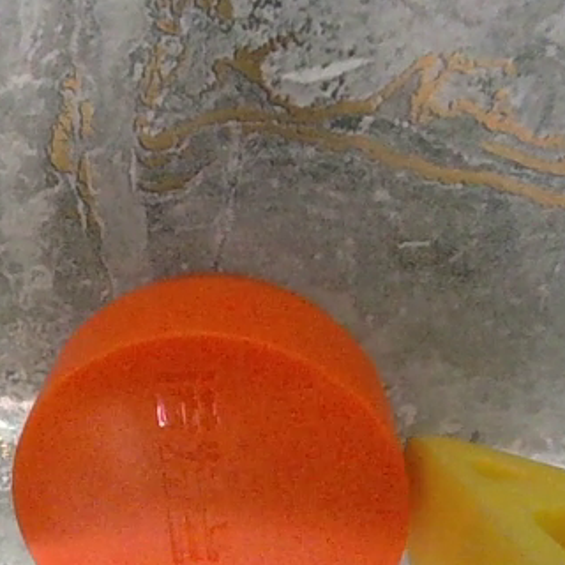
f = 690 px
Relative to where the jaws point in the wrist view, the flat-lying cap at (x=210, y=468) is 0.8 cm up.
